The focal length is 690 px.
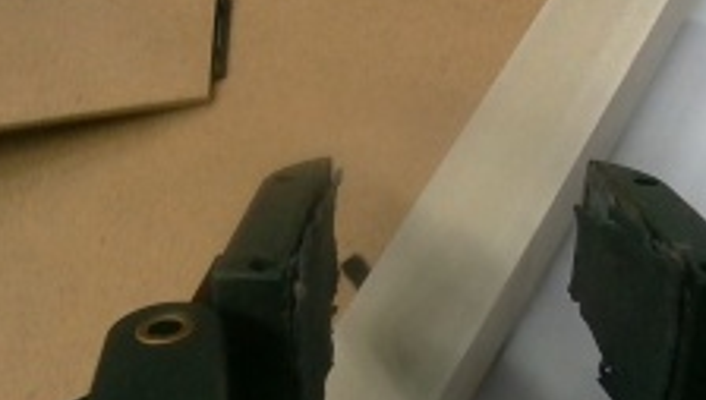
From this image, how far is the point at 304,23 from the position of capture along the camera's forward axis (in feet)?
0.561

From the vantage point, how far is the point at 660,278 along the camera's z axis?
72 mm

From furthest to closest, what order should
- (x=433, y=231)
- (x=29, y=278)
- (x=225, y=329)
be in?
(x=29, y=278) > (x=433, y=231) > (x=225, y=329)

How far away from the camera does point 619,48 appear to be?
0.430ft

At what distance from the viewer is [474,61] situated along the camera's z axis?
0.149 meters

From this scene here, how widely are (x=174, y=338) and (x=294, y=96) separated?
0.099m

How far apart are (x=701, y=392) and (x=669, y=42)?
0.103m

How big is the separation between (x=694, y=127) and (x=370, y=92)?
69mm

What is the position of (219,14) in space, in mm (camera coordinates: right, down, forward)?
(-35, -49, 180)

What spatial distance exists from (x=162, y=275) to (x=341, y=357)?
0.042 m

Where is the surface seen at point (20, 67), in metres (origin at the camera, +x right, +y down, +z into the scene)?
(-0.080, -0.032, 0.168)

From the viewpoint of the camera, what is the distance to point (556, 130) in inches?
4.96

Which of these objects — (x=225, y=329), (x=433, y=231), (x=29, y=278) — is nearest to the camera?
(x=225, y=329)

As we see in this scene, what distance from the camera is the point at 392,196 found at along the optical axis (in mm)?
124

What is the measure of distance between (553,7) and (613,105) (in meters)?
0.027

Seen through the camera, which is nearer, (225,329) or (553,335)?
(225,329)

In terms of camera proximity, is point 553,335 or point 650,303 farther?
point 553,335

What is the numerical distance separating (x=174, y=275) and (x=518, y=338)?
0.067 metres

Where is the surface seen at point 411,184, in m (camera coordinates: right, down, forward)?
(0.011, -0.003, 0.125)

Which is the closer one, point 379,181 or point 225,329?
point 225,329

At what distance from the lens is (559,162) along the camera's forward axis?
0.122 meters

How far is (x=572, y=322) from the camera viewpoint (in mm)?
126

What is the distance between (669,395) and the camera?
0.072 meters
